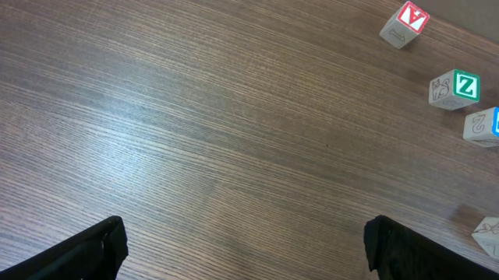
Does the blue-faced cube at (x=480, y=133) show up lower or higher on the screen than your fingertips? In the image, the blue-faced cube at (x=480, y=133) appears higher than the fingertips.
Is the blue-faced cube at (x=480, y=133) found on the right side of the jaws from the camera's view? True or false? True
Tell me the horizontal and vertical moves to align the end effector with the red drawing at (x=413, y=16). 172 mm to the right and 74 mm up, then it's aligned.
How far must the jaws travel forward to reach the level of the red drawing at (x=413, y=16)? Around 226 mm forward.
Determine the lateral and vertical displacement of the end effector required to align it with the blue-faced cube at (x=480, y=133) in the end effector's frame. To center the blue-faced cube at (x=480, y=133) on the tool axis, the gripper moves 238 mm to the right and 35 mm down.
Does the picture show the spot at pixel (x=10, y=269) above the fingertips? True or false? False.
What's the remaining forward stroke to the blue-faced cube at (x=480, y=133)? Around 166 mm forward.
